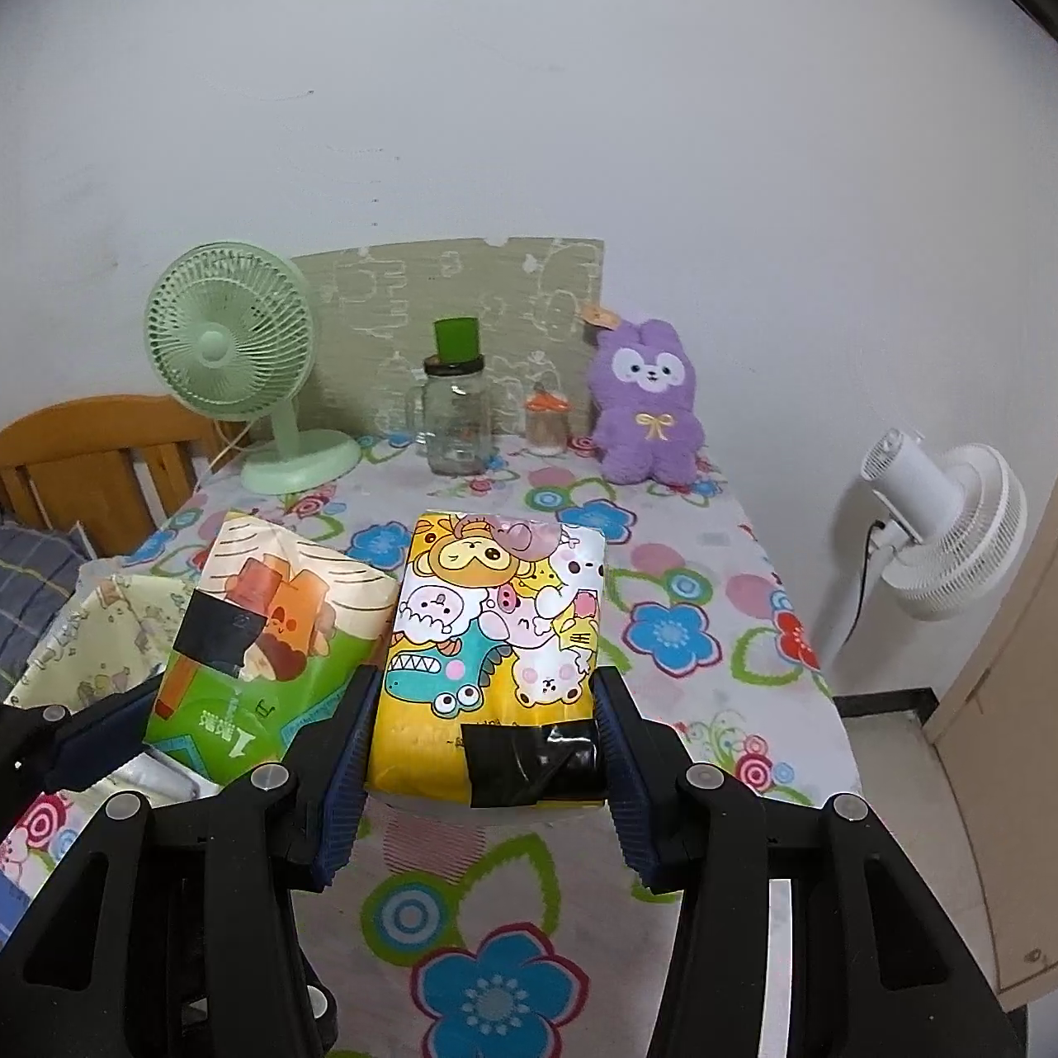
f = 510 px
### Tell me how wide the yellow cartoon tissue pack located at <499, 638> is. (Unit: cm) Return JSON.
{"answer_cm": 5}

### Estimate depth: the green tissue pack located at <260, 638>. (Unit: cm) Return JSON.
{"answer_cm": 11}

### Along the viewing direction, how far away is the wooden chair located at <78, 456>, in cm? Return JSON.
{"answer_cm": 78}

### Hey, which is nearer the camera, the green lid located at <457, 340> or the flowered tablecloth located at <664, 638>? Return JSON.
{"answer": "flowered tablecloth"}

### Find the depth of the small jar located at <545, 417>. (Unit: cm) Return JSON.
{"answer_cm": 61}

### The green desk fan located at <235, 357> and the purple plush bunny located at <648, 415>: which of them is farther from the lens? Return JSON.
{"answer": "purple plush bunny"}

